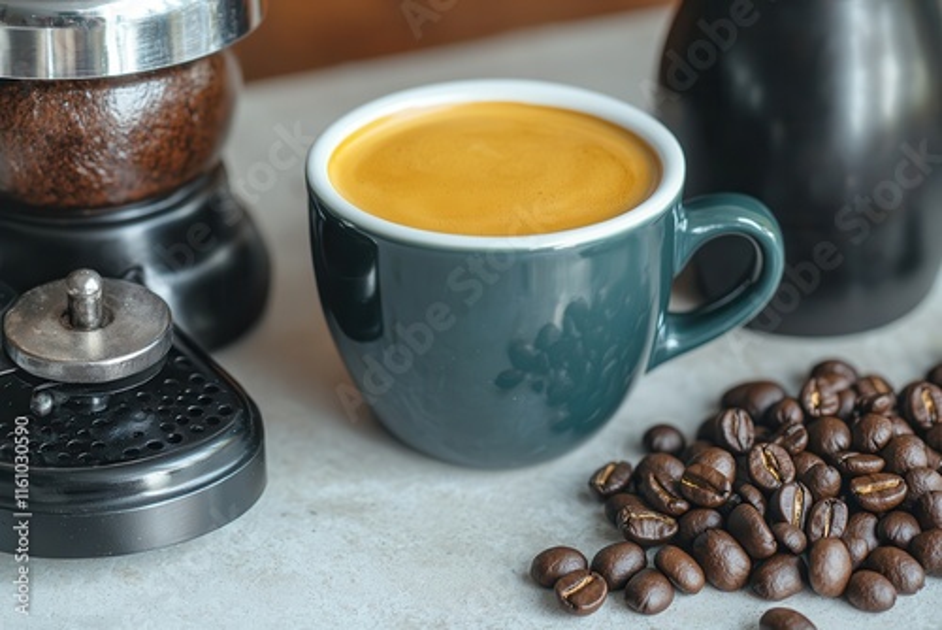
I need the actual distance from the teal ceramic mug at <519, 298> to the point at <121, 315>, not the on-screen one. 8.8 cm
Say the depth of the mug handle at <739, 298>. 54.6 cm
What's the depth of the teal ceramic mug at <519, 298> in this frame? 50.0 cm
Need depth of the white rim of mug at <502, 95> from the camera. 56.3 cm
What is the distance between the white rim of mug at <502, 95> and the roasted coffee bean at <754, 397>, measured point to point? 9.4 cm
Using depth, how far is the point at <117, 183> from the mug handle at <739, 298>? 14.7 cm
What's the camera's distance to the roasted coffee bean at <754, 397>? 55.6 cm
Is the point at <117, 183> less than 79 cm from the camera? yep
